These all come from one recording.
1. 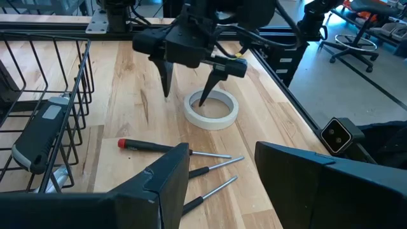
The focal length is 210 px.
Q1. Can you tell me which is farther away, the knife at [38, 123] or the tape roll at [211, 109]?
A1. the tape roll

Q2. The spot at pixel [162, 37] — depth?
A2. 31.9 cm

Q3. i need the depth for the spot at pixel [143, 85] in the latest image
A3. 42.7 cm

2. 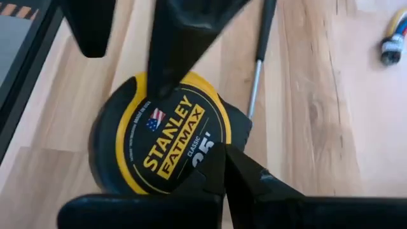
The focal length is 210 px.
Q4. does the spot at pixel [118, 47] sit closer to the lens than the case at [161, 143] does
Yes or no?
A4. no

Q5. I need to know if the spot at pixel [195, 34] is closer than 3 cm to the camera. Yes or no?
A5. no

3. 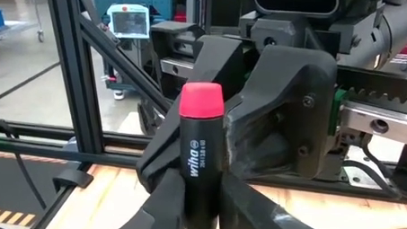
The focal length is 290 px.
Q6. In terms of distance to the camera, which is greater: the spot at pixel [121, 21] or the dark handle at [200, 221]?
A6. the spot at pixel [121, 21]

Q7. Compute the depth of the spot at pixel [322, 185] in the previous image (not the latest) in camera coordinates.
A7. 15.2 cm

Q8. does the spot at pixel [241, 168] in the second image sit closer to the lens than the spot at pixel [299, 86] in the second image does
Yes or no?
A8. yes

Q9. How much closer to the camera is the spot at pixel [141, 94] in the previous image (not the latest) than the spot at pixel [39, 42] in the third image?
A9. 385.5 cm

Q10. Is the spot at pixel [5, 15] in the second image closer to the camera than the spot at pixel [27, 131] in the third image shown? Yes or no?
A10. yes

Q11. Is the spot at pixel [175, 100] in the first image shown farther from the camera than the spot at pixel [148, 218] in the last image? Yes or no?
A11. yes

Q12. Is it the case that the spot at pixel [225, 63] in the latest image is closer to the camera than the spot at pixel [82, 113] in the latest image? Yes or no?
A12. yes

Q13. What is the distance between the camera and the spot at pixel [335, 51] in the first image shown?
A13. 264.0 cm

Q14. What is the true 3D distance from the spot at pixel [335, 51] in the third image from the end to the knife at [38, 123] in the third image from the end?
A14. 315.8 cm

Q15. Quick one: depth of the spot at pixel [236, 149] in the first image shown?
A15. 32.8 cm

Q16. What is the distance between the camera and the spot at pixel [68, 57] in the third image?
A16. 38.4 cm

